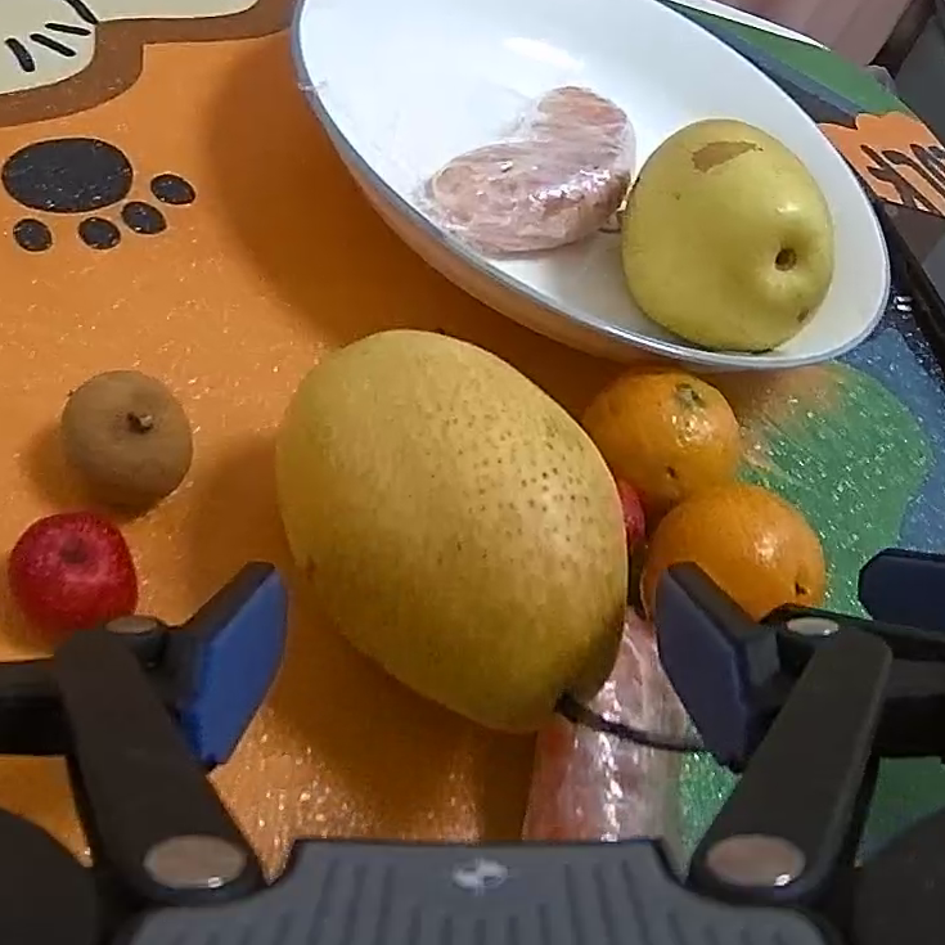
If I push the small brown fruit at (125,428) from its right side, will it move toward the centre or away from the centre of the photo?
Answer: away from the centre
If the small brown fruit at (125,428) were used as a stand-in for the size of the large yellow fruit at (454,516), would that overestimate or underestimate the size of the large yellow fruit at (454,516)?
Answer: underestimate
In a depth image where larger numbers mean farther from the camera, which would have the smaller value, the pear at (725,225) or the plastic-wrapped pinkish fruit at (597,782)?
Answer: the plastic-wrapped pinkish fruit
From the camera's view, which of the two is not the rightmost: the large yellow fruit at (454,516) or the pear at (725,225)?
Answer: the large yellow fruit
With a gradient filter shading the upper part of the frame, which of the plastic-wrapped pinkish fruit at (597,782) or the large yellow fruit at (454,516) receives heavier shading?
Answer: the large yellow fruit
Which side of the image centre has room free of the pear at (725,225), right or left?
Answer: left
